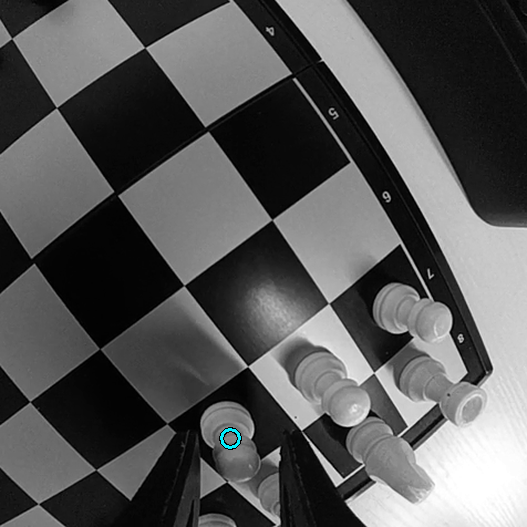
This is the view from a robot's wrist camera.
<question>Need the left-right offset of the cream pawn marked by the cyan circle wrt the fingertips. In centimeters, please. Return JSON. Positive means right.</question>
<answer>{"right_cm": -0.2}</answer>
